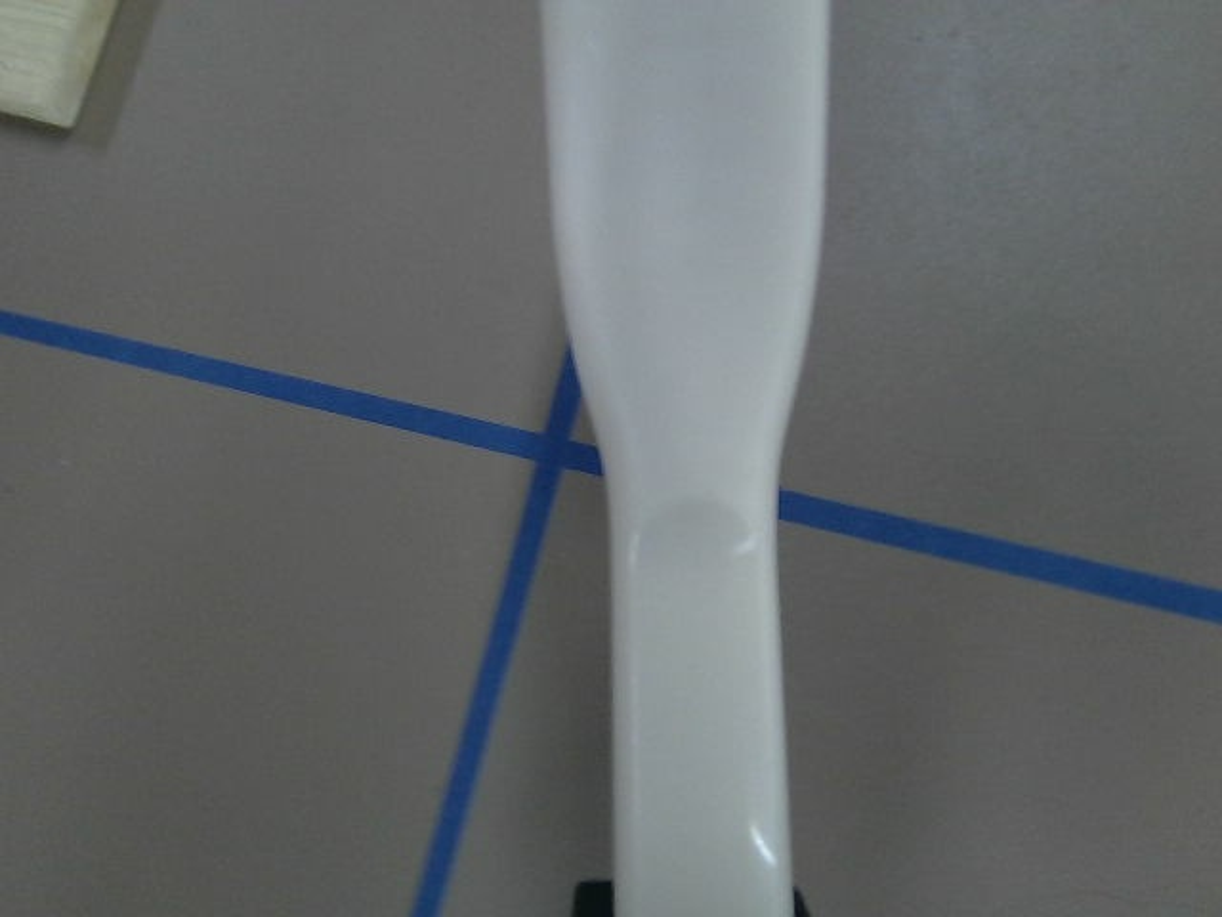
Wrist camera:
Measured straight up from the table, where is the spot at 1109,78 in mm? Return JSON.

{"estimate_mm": 0}

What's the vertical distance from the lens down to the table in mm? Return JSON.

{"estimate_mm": 304}

